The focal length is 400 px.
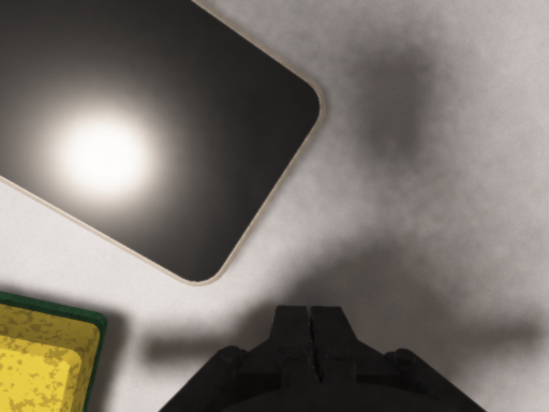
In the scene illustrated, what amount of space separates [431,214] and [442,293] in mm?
27

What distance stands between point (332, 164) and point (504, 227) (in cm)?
6.1

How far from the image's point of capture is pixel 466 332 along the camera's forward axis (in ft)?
0.44

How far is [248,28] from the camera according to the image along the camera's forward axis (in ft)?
0.36

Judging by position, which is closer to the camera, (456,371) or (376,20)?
(376,20)

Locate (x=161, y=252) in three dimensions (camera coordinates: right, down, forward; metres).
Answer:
(-0.031, 0.013, 0.110)

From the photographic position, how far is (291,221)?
12.1 cm

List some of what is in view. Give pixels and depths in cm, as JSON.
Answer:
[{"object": "phone", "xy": [150, 124], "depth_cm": 10.4}]

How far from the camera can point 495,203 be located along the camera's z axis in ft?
0.42

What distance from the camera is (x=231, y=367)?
0.09 metres

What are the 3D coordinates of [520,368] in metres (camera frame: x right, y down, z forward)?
(0.086, 0.057, 0.139)

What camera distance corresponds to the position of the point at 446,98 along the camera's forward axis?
119 millimetres

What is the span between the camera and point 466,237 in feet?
0.42

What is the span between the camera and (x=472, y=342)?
5.31 inches

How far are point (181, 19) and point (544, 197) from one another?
122 mm

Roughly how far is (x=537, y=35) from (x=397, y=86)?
45 millimetres

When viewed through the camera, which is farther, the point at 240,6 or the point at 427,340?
the point at 427,340
